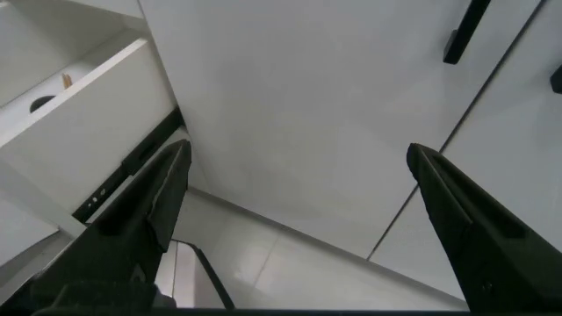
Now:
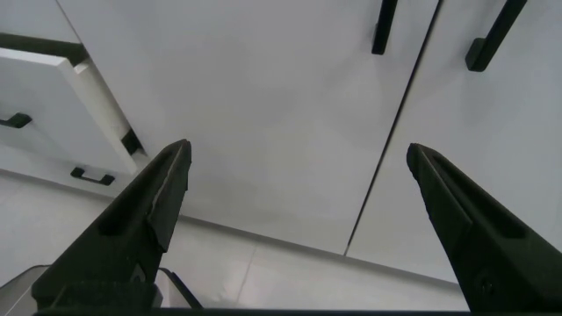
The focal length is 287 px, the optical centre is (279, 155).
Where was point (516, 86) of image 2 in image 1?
out of view
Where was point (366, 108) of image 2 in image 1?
[423, 117]
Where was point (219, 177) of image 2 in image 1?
[255, 164]
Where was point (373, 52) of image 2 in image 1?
[445, 60]
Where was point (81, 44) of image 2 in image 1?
[144, 20]
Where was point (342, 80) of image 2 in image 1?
[404, 84]
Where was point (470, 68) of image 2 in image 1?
[553, 89]
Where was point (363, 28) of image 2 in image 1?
[439, 33]
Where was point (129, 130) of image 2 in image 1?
[175, 106]
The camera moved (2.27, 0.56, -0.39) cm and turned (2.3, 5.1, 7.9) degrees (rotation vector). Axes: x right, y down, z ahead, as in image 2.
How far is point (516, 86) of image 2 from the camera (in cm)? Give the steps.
Match in image 1: out of view, so can't triangulate
Depth by eye ≈ 26.7 cm
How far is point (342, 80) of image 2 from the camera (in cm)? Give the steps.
Match in image 1: (404, 84)
Lens distortion: small
Corrected for the turn = (404, 84) rotated by (-2.3, -5.1, -7.9) degrees = (364, 84)
Disparity in x = 364 - 342 = 22 px
Pixels from centre = 364 - 279 = 85 px
Depth = (focal length × move right - pixels from centre × move ahead) / disparity = (287 × 2.27 - 85 × (-0.39)) / 22 = (651.49 - (-33.15)) / 22 = 684.64 / 22 = 31.1 cm
